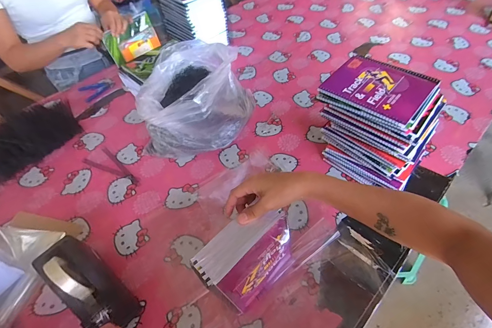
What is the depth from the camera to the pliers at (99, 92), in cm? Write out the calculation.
Edge pixels: (85, 101), (114, 83)
Actual span across the line of sight: about 12.3 cm
Apparent span = sqrt((114 - 85)^2 + (101 - 83)^2) = 34 px
Focal length: about 280 px
Distance from the camera = focal length * actual span / apparent span = 280 * 12.3 / 34 = 101.3 cm
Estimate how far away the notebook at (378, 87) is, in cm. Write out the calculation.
Edge pixels: (330, 75), (424, 104)
Actual span across the line of sight: about 20.4 cm
Apparent span = sqrt((424 - 330)^2 + (104 - 75)^2) = 98 px
Distance from the camera = focal length * actual span / apparent span = 280 * 20.4 / 98 = 58.3 cm
